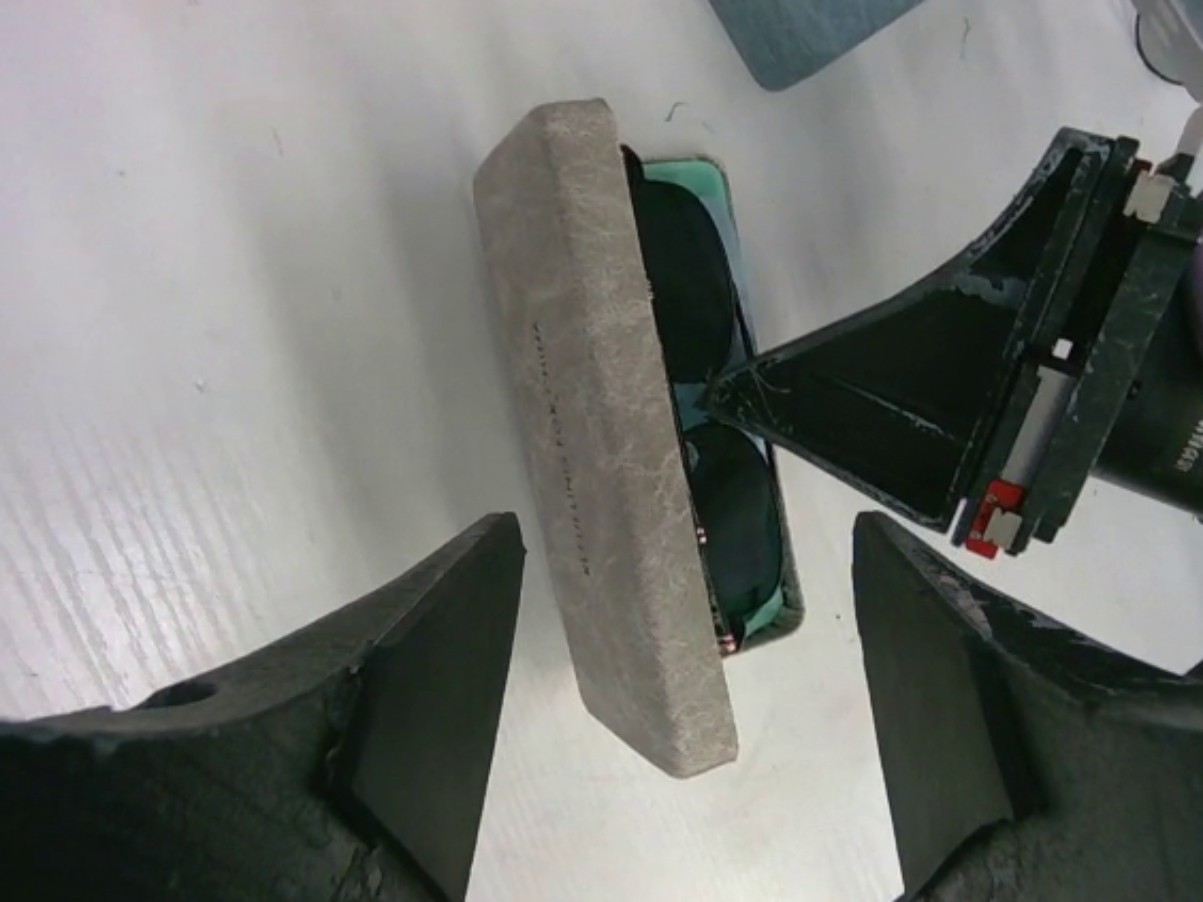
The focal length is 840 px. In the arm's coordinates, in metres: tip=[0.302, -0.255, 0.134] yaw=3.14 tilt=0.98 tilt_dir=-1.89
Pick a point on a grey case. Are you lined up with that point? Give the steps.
Grey case: pixel (551, 199)
Spot straight below the gripper: (592, 512)
Offset right in the picture ≈ -0.012 m
Offset up in the picture ≈ 0.070 m
Picture right, in the arm's axes = (cos(yaw), sin(yaw)) = (cos(3.14), sin(3.14)) = (-1.000, 0.002)
Picture up, in the arm's axes = (-sin(yaw), cos(yaw)) = (-0.002, -1.000)
Move = offset right · picture right + offset up · picture up = -0.012 · (-1.000, 0.002) + 0.070 · (-0.002, -1.000) = (0.012, -0.070) m
New position = tip + move = (0.302, -0.255) + (0.012, -0.070) = (0.314, -0.325) m
Distance to move = √(0.012² + (-0.070)²) = 0.071 m
Lined up (within 0.02 m)? 0.071 ≥ 0.02, so no
